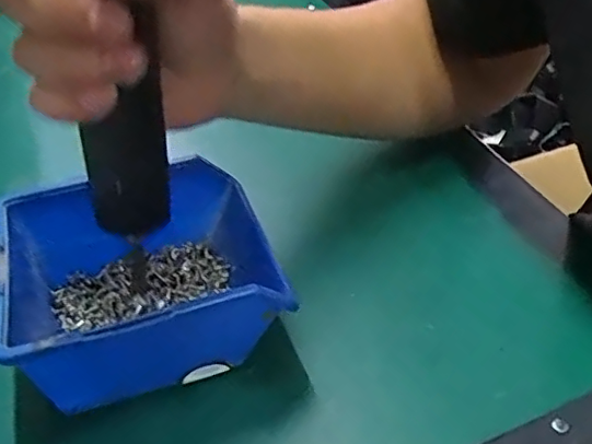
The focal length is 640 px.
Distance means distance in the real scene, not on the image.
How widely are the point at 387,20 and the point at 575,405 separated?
0.24 metres

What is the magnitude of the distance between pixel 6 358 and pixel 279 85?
0.586ft

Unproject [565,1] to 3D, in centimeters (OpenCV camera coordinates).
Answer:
(11.6, -9.5, 27.6)

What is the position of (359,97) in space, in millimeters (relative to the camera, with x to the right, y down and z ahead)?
(37, -72, 372)

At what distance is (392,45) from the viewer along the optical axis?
0.38 meters

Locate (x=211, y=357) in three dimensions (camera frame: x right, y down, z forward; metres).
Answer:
(-0.038, 0.061, 0.291)

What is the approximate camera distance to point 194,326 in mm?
266

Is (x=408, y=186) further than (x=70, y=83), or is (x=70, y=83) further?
(x=408, y=186)

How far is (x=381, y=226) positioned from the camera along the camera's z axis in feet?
1.34

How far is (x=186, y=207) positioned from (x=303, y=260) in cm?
7.9

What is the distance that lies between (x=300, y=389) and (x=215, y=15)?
17.2cm

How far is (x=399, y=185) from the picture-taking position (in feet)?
1.38

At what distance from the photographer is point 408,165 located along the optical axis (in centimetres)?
42.4

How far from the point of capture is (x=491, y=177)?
42.2 centimetres

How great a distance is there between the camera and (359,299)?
1.236 ft

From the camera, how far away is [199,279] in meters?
0.34

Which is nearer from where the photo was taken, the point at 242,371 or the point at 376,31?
the point at 242,371

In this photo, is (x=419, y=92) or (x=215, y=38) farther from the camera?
(x=419, y=92)

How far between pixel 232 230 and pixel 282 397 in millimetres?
99

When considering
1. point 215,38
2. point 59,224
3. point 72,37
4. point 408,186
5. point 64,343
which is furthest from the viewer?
point 408,186

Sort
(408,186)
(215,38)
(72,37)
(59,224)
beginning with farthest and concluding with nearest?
1. (408,186)
2. (59,224)
3. (215,38)
4. (72,37)

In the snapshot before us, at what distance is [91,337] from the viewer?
24.7cm

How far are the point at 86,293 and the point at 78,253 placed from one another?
0.072 feet
